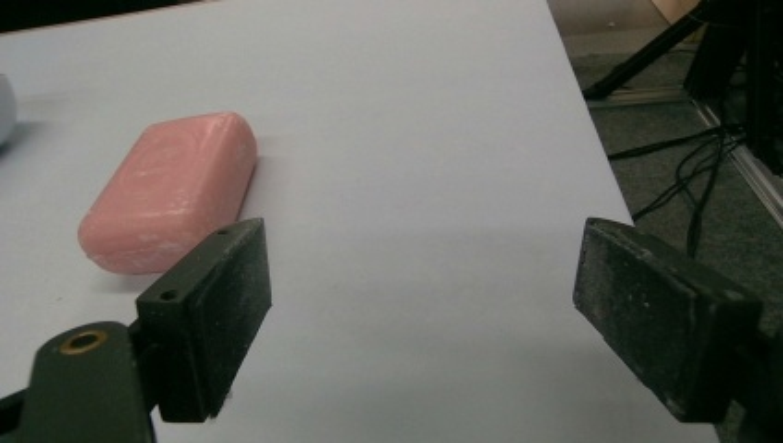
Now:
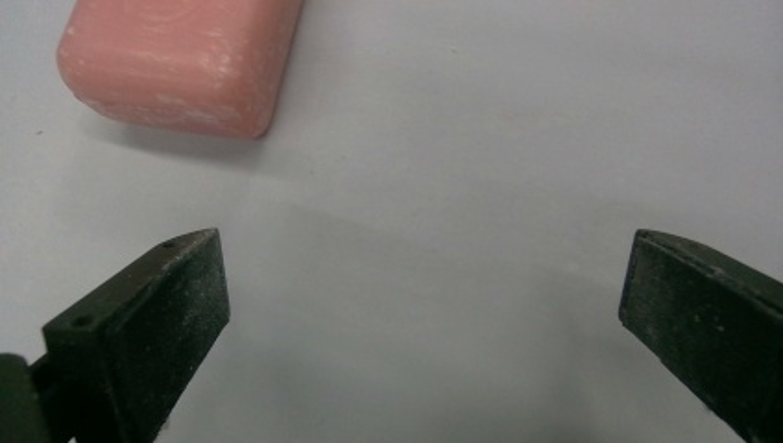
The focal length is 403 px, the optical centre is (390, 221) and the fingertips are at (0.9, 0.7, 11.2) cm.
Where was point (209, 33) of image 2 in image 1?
[176, 191]
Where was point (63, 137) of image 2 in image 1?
[75, 298]
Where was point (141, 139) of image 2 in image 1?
[132, 286]
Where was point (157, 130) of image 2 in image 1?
[144, 275]
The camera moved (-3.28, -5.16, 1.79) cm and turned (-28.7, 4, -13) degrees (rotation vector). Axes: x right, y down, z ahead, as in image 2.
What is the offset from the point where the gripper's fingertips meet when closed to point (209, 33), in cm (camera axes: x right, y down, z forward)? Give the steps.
In image 1: (176, 191)
Lens distortion: small
With the camera's turn undone = (176, 191) rotated by (28.7, -4, 13) degrees = (125, -118)
Parallax in y = -118 - 33 = -151 px
Pixels from centre = -118 - 221 = -339 px
Depth = (focal length * move down - pixels from centre * move ahead) / parallax = (403 * (-5.16) - (-339) * 1.79) / (-151) = (-2079.48 - (-606.81)) / (-151) = -1472.67 / (-151) = 9.8 cm
Right of the camera = (x - centre x) * depth / focal length = (209 - 390) * 9.8 / 403 = -4.4 cm
Down from the camera = (y - centre y) * depth / focal length = (33 - 221) * 9.8 / 403 = -4.6 cm
From the fingertips = (right, down, depth) - fingertips = (-4.4, -4.6, 9.8) - (0.9, 0.7, 11.2) = (-5.3, -5.3, -1.4) cm
Between the fingers? no
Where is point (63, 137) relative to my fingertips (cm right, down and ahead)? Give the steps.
In image 1: (75, 298)
Lens distortion: small
With the camera's turn undone = (75, 298) rotated by (28.7, -4, 13) degrees = (12, 1)
Parallax in y = 1 - 137 = -136 px
Pixels from centre = 1 - 221 = -220 px
Depth = (focal length * move down - pixels from centre * move ahead) / parallax = (403 * (-5.16) - (-220) * 1.79) / (-136) = (-2079.48 - (-393.8)) / (-136) = -1685.68 / (-136) = 12.4 cm
Right of the camera = (x - centre x) * depth / focal length = (63 - 390) * 12.4 / 403 = -10.1 cm
Down from the camera = (y - centre y) * depth / focal length = (137 - 221) * 12.4 / 403 = -2.6 cm
From the fingertips = (right, down, depth) - fingertips = (-10.1, -2.6, 12.4) - (0.9, 0.7, 11.2) = (-11.0, -3.3, 1.2) cm
Between the fingers? no
